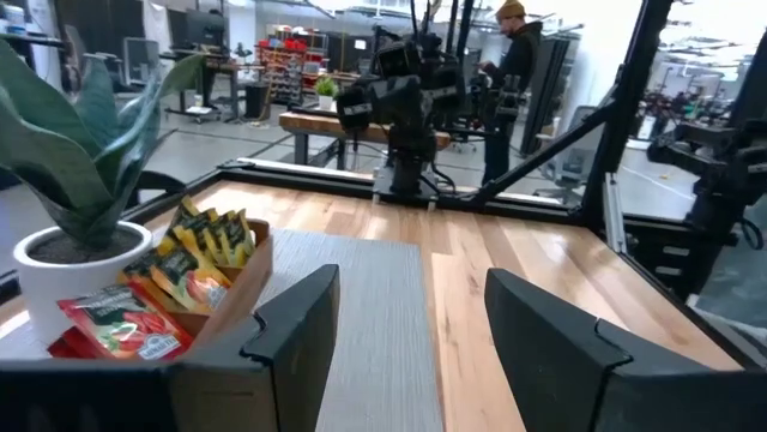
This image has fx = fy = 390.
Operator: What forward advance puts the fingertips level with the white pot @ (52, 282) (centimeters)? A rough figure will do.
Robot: About 17 centimeters
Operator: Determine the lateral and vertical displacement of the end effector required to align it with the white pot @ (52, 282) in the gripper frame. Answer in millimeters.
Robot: Left 269 millimeters, down 92 millimeters
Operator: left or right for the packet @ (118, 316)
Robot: Left
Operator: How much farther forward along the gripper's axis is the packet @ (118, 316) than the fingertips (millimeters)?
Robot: About 134 millimeters
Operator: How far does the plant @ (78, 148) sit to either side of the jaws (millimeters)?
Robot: Left 214 millimeters
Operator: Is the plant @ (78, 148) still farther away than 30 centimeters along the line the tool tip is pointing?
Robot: No
